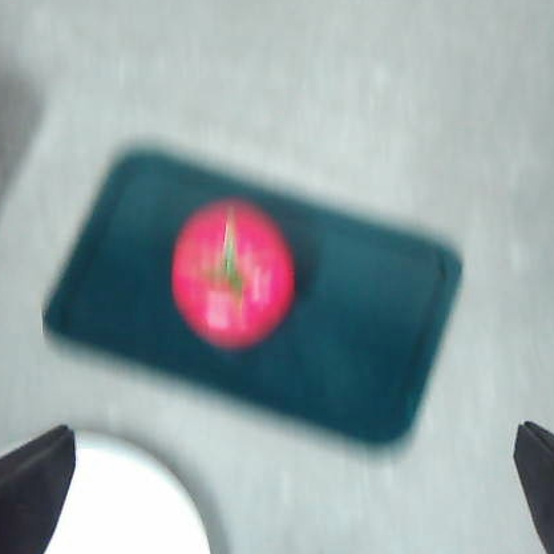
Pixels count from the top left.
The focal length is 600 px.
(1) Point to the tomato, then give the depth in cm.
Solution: [233, 273], 35.3 centimeters
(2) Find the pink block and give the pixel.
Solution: Not in frame.
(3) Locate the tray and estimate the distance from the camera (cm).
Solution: [391, 368], 41.2 centimeters
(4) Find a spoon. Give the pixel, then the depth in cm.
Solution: Spoon not found.
